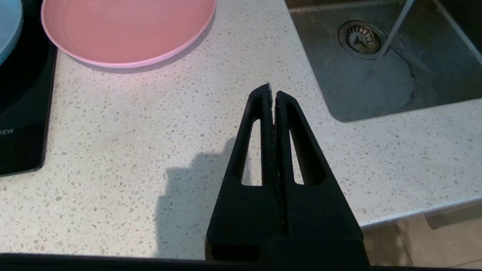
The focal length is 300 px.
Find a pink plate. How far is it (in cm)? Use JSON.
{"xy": [128, 7], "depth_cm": 36.2}
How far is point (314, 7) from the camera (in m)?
0.685
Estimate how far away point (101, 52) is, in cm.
31.6
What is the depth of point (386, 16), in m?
0.690
